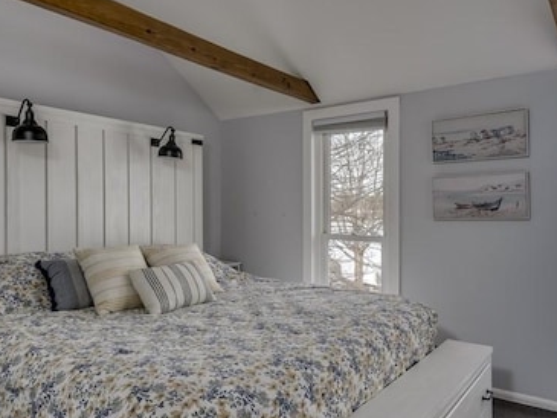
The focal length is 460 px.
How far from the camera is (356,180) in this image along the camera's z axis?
12.8 feet

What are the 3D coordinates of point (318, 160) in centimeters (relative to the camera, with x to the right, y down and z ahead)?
(36, -42, 409)

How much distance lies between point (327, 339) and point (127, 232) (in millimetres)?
2192

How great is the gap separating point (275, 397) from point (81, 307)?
1.55 metres

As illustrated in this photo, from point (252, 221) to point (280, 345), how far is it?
267 centimetres

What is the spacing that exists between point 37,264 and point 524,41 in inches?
127

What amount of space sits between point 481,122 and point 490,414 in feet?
6.14

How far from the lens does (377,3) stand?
9.75 ft

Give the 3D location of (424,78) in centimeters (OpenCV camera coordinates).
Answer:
(107, -95, 335)

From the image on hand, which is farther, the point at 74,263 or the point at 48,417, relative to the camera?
the point at 74,263

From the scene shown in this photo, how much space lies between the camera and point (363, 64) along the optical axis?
3.45 m

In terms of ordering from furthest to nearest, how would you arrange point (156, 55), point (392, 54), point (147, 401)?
point (156, 55)
point (392, 54)
point (147, 401)

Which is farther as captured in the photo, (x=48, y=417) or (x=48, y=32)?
(x=48, y=32)

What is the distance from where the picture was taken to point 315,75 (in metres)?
3.73

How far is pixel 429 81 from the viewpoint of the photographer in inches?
132

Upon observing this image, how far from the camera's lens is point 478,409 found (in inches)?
90.9

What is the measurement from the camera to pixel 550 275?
2.89m

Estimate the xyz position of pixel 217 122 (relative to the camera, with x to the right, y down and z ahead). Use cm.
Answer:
(-62, -88, 474)

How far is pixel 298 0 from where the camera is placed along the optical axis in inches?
125

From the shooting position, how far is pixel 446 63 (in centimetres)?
319

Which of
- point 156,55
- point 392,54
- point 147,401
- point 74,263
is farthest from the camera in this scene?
point 156,55

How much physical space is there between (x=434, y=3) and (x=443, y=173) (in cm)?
113

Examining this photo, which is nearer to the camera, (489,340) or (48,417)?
(48,417)
